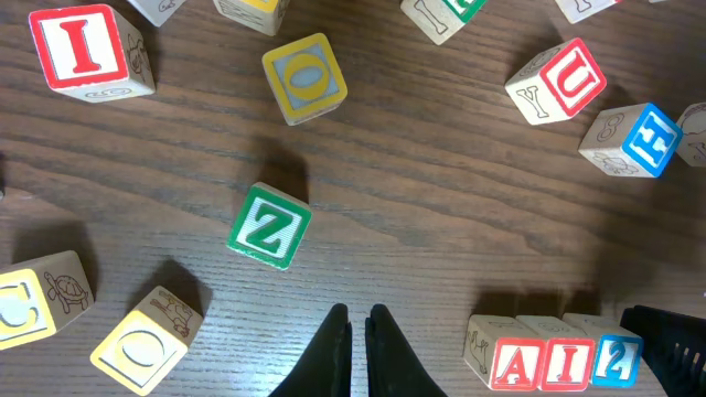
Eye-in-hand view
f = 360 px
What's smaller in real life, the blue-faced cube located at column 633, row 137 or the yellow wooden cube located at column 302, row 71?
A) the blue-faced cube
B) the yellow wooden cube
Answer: B)
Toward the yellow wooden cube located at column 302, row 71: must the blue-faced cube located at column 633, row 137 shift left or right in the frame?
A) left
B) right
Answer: A)
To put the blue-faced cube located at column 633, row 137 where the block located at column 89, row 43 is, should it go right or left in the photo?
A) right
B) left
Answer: B)
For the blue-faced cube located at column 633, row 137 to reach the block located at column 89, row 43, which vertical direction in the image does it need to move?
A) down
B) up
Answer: B)
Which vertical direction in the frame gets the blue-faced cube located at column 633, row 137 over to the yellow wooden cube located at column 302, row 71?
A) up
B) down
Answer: A)
